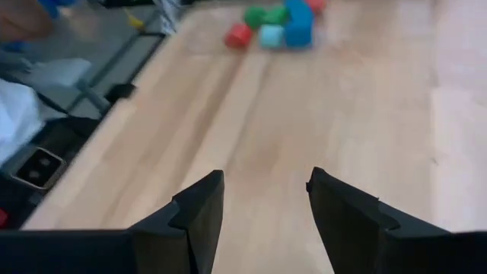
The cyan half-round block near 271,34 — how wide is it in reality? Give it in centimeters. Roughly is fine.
About 4 centimeters
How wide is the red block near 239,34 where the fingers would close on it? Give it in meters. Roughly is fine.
About 0.04 meters
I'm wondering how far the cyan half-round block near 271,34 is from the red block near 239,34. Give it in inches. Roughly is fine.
About 2 inches
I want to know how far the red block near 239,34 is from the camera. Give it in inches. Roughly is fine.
About 15 inches
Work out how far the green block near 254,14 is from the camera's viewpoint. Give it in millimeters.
About 401 millimeters
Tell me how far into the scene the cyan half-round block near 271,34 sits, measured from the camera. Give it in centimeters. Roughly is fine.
About 37 centimeters
